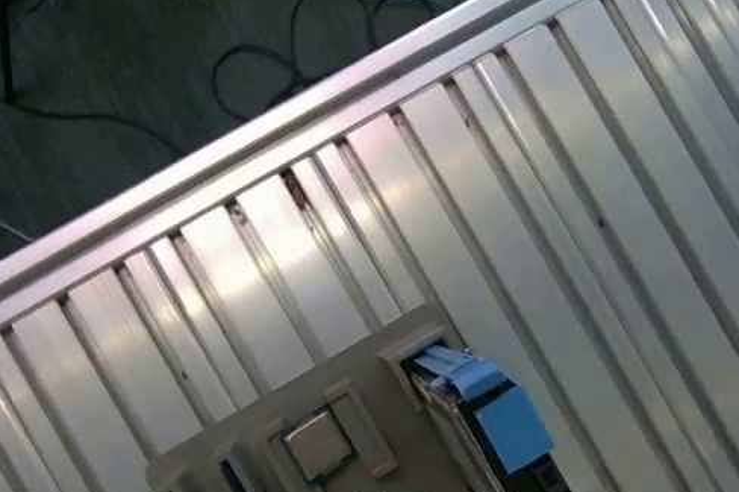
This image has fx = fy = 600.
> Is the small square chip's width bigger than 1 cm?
yes
